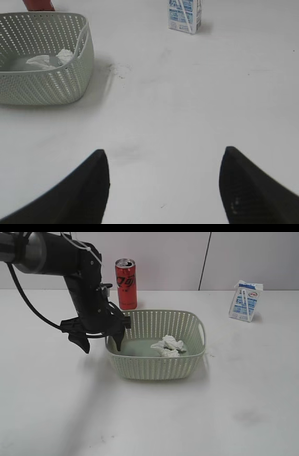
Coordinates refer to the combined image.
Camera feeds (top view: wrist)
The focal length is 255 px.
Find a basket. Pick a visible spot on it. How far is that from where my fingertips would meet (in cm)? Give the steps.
Where the fingertips would meet: at (165, 169), depth ≈ 12.1 cm
Basket: at (47, 85), depth ≈ 39.1 cm
Forward = object depth - fingertip depth = 39.1 - 12.1 = 27.0 cm
Right of the fingertips ≈ -18.1 cm
Down from the fingertips ≈ -7.1 cm
Distance = sqrt(forward^2 + right^2 + down^2) = sqrt(27.0^2 + (-18.1)^2 + (-7.1)^2) = 33.3 cm
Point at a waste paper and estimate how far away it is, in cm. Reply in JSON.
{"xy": [64, 55], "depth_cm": 50.5}
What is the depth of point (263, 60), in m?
0.49
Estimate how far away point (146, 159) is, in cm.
38.0
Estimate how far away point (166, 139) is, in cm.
39.8
